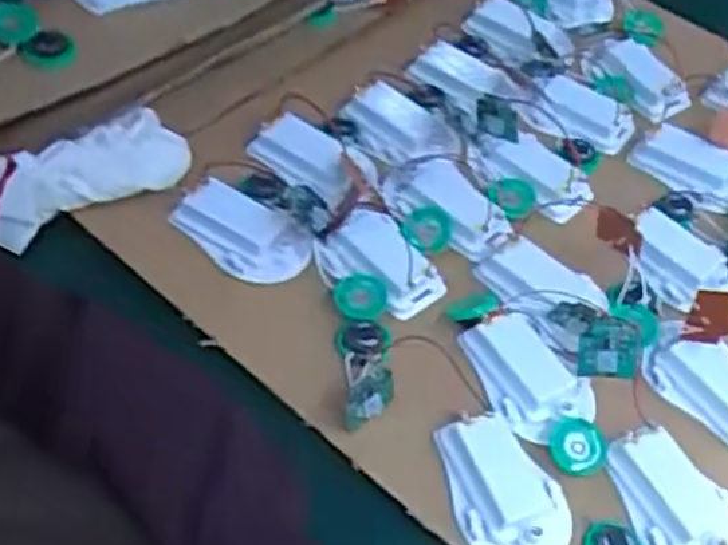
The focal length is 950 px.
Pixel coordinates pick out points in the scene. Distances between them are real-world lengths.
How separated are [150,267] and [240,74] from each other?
13.0cm

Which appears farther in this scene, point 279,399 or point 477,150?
point 477,150

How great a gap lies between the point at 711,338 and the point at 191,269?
0.907ft

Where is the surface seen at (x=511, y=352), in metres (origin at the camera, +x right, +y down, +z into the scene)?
(0.077, 0.042, 0.492)

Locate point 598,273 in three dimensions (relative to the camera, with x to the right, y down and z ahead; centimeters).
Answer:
(13.4, 0.1, 53.6)

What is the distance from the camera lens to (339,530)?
40.1 centimetres

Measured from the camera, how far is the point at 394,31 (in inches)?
25.05

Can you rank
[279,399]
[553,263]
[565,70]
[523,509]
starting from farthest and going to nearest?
[565,70] > [553,263] > [279,399] > [523,509]

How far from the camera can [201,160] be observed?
559 millimetres

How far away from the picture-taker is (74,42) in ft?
1.762

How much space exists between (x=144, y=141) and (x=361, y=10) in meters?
0.178

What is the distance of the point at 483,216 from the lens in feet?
1.792

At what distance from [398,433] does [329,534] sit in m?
0.084

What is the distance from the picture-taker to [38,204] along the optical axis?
0.507 meters

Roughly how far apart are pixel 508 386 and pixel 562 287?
69 mm

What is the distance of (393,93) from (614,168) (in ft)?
0.479

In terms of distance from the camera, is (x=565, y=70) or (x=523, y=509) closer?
(x=523, y=509)

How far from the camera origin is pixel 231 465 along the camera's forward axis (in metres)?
0.388

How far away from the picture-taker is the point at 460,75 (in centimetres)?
61.0

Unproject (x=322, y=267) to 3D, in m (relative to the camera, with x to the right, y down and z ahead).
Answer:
(-0.023, -0.003, 0.525)

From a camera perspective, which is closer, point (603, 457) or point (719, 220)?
point (603, 457)

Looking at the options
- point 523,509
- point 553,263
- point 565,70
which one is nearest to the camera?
point 523,509

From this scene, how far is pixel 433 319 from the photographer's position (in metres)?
0.504
